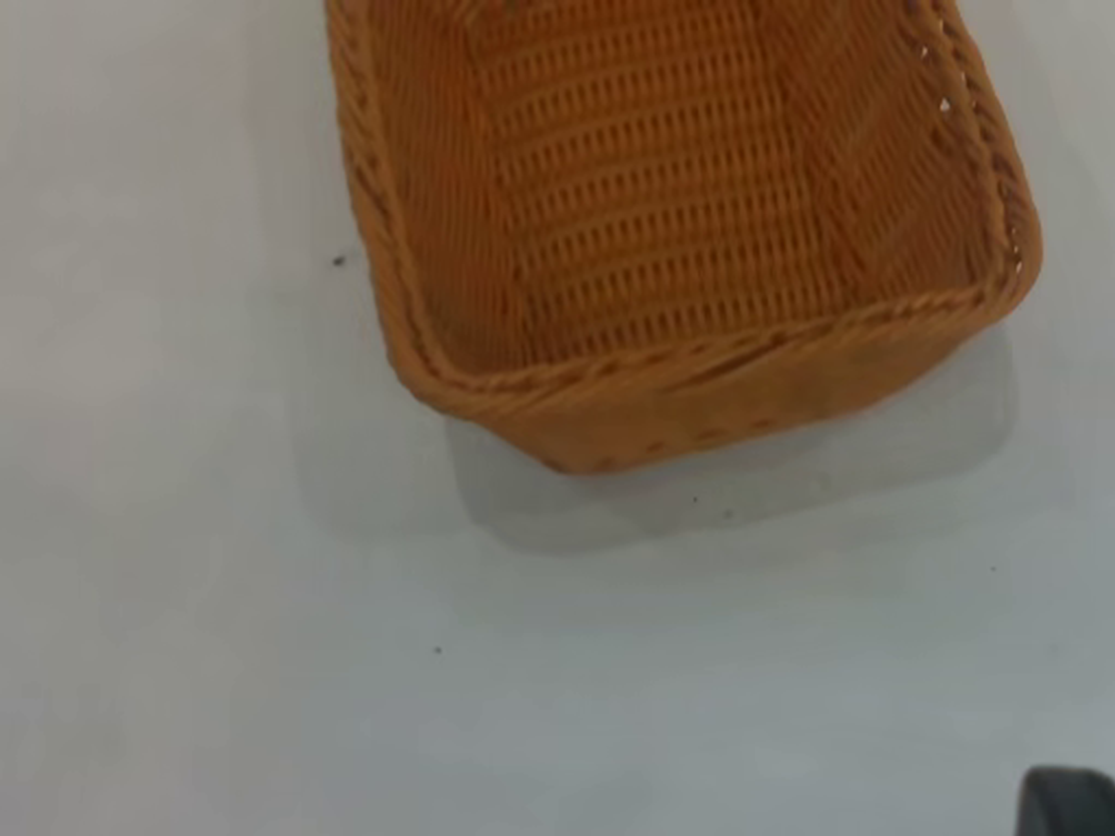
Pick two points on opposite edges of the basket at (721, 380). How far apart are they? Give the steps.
Real span ≈ 20.6 cm
Edge pixels: (361, 236), (1039, 236)
Span in the image = 1039 - 361 = 678 px
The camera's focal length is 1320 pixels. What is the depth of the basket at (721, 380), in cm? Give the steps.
Depth = focal length * real span / span in the image = 1320 * 20.6 / 678 = 40.1 cm
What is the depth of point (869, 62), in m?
0.483
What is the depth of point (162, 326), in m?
0.516
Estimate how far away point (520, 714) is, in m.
0.443
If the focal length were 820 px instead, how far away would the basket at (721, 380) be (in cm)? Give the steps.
Depth = focal length * real span / span in the image = 820 * 20.6 / 678 = 24.9 cm
